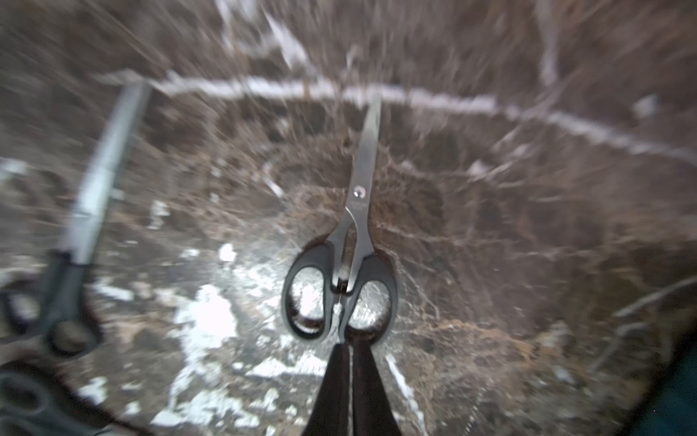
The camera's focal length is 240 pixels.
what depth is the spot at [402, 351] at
13.7 centimetres
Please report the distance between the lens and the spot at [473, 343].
13.5 centimetres
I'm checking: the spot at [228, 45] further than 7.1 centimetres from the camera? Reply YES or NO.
YES
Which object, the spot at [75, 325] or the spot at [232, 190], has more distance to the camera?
The spot at [75, 325]
